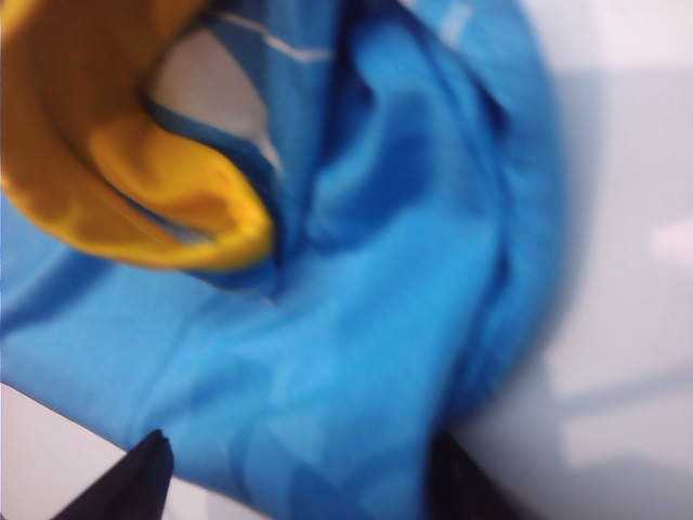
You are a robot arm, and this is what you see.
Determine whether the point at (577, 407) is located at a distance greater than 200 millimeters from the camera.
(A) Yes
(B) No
B
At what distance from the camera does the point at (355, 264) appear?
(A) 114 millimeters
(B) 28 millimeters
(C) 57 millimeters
A
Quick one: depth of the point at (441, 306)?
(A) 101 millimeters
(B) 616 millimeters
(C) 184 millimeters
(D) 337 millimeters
A
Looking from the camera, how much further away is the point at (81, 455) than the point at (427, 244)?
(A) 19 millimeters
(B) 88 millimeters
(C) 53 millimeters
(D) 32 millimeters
B
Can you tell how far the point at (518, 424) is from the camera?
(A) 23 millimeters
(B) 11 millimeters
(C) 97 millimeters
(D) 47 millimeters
C
